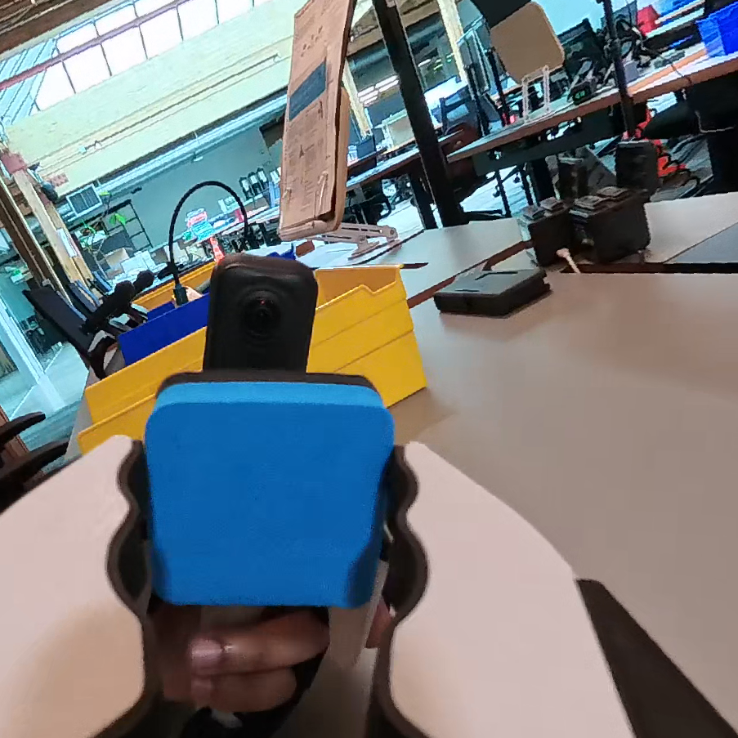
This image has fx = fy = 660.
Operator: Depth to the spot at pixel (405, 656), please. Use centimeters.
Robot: 7.7 cm
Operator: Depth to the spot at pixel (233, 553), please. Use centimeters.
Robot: 13.5 cm
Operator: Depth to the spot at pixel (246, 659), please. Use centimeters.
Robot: 20.7 cm
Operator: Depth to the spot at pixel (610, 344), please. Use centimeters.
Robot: 51.0 cm
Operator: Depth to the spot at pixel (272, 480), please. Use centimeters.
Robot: 13.2 cm
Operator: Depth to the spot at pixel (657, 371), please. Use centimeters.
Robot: 44.0 cm
